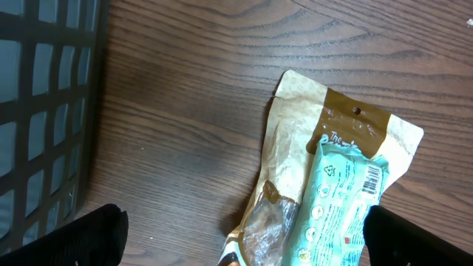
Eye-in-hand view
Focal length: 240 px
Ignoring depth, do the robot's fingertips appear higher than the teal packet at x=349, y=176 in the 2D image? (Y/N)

N.

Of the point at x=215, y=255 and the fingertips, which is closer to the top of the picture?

The fingertips are nearer the top of the picture than the point at x=215, y=255.

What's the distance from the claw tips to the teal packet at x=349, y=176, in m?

0.145 m away.

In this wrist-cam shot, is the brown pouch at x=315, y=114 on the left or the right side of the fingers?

right

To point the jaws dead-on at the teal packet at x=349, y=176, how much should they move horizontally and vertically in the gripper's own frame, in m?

You'd move 0.096 m right and 0.051 m down.

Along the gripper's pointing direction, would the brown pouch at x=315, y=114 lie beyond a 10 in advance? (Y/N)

N

